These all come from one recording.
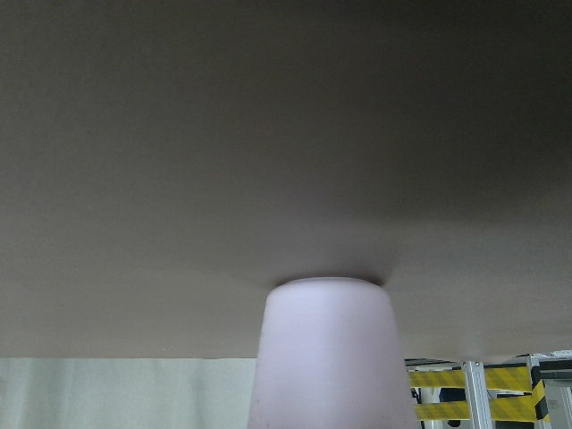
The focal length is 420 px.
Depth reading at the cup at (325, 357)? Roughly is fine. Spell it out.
sixteen centimetres
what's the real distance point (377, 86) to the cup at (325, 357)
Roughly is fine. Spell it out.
twelve centimetres
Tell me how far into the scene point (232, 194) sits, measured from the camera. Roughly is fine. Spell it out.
ten centimetres
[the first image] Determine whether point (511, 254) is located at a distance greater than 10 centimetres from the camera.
yes
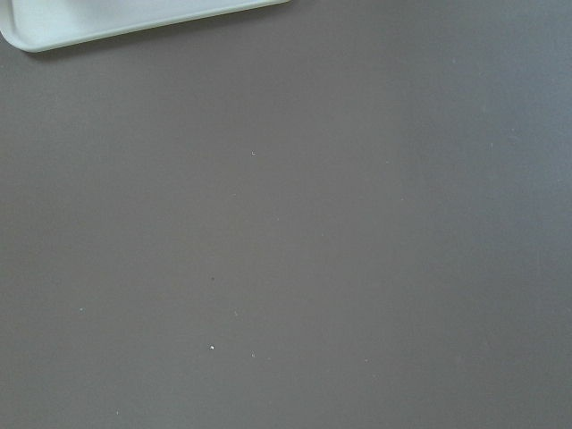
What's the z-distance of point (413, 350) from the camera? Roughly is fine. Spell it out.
thirty-seven centimetres
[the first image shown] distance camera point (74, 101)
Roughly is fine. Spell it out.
seven centimetres
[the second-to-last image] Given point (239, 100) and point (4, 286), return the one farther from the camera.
point (4, 286)
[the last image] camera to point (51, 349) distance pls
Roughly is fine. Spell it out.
thirty-eight centimetres
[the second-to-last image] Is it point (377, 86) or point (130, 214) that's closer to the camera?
point (377, 86)
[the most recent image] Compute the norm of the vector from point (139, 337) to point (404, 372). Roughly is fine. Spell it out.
twenty-four centimetres
